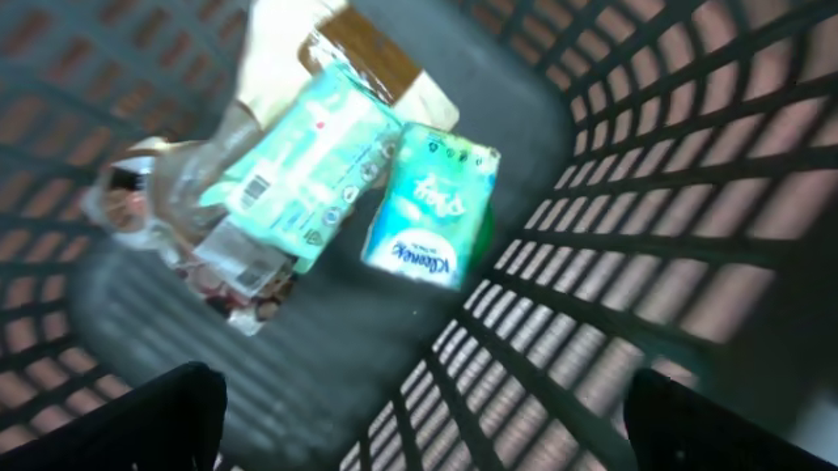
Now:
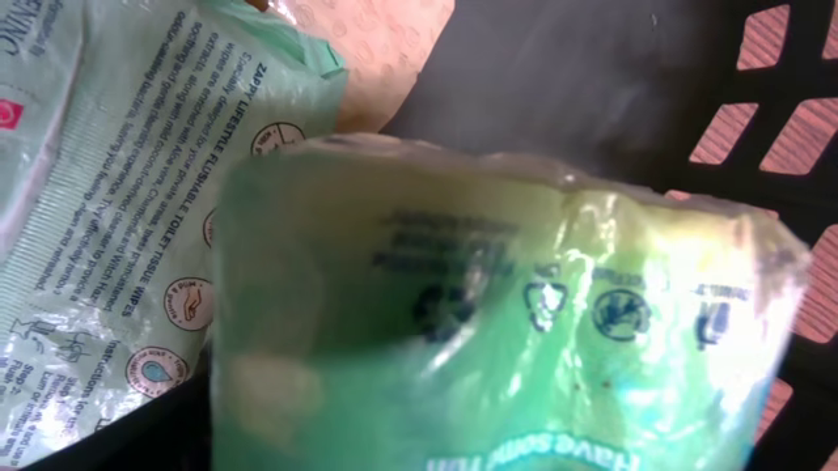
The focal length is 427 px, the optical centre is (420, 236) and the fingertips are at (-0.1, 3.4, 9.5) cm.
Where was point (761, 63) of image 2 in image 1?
[580, 152]
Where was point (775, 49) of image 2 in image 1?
[583, 147]
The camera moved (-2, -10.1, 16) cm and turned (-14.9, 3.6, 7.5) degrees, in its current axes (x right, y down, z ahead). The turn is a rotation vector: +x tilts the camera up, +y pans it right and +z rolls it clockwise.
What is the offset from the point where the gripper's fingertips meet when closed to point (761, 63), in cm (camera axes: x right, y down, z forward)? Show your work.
Match in image 1: (580, 152)
Lens distortion: small
Without the rotation = (580, 152) rotated by (14.9, -3.6, -7.5) degrees = (543, 10)
Parallax in x = 543 - 761 = -218 px
Pixels from centre = 543 - 420 = 123 px
Depth = (focal length · move right - pixels from centre · move ahead) / parallax = (427 · (-2) - 123 · 16) / (-218) = (-854 - 1968) / (-218) = -2822 / (-218) = 12.9 cm
Right of the camera ≈ 10.5 cm
Down from the camera ≈ -5.3 cm
Offset = (right, down, depth) - fingertips = (10.5, -5.3, 12.9) - (-0.1, 3.4, 9.5) = (10.6, -8.7, 3.4) cm
Between the fingers? no
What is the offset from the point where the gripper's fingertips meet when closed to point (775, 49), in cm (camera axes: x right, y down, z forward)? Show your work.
Match in image 1: (583, 147)
Lens distortion: small
Without the rotation = (583, 147) rotated by (14.9, -3.6, -7.5) degrees = (546, 4)
Parallax in x = 546 - 775 = -229 px
Pixels from centre = 546 - 420 = 126 px
Depth = (focal length · move right - pixels from centre · move ahead) / parallax = (427 · (-2) - 126 · 16) / (-229) = (-854 - 2016) / (-229) = -2870 / (-229) = 12.5 cm
Right of the camera ≈ 10.6 cm
Down from the camera ≈ -5.6 cm
Offset = (right, down, depth) - fingertips = (10.6, -5.6, 12.5) - (-0.1, 3.4, 9.5) = (10.7, -9.0, 3.0) cm
Between the fingers? no
